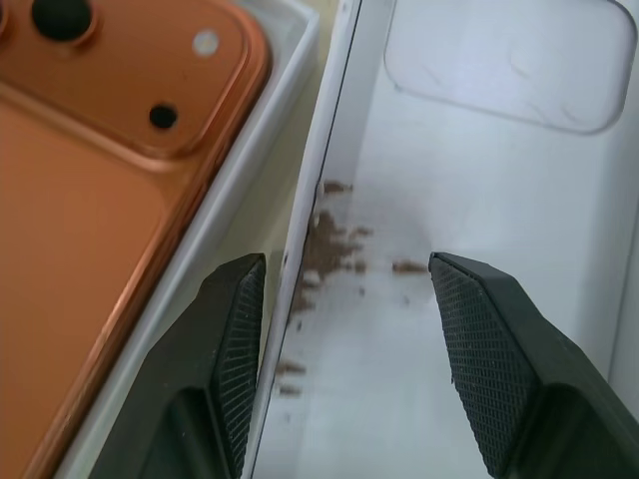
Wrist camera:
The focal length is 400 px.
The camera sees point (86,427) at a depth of 8.2 cm.
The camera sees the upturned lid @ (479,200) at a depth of 11.2 cm.
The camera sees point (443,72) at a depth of 11.3 cm.
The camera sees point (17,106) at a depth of 9.2 cm.
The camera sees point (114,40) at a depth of 9.2 cm.
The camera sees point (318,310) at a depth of 10.7 cm.
